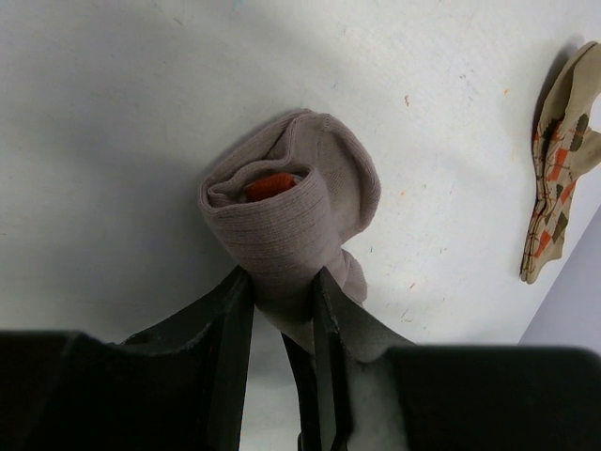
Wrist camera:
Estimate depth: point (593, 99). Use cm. 26.1 cm
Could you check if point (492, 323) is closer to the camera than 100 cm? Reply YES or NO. YES
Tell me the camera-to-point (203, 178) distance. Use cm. 13.3 cm
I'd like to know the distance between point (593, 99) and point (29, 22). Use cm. 33.0 cm
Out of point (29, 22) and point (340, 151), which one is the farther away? point (340, 151)
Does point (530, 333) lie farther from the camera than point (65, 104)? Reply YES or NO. YES
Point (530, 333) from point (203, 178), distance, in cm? 74.1 cm
